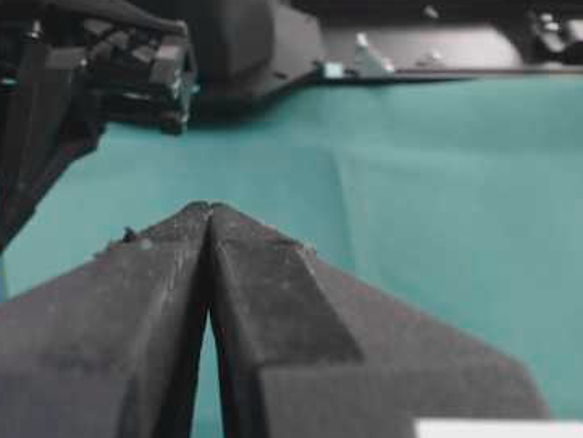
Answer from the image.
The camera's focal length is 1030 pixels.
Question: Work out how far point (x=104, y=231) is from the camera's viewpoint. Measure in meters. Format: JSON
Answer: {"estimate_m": 0.576}

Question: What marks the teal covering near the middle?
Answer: a faint crease line

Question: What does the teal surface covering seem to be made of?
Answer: fabric

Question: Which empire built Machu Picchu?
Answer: the Inca Empire

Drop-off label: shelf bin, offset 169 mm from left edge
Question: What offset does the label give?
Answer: 169 mm

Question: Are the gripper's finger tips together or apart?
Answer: together

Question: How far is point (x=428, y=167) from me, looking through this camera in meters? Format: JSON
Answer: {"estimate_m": 0.651}

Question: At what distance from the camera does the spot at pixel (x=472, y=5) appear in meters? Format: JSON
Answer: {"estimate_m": 0.849}

